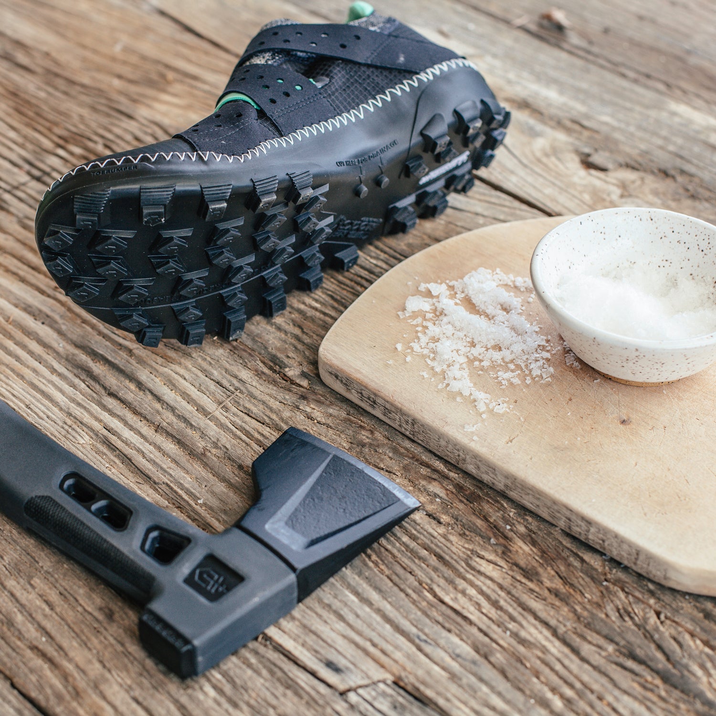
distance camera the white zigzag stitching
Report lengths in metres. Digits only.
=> 0.602
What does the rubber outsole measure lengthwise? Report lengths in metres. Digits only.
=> 0.255
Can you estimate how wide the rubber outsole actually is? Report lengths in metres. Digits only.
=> 0.085
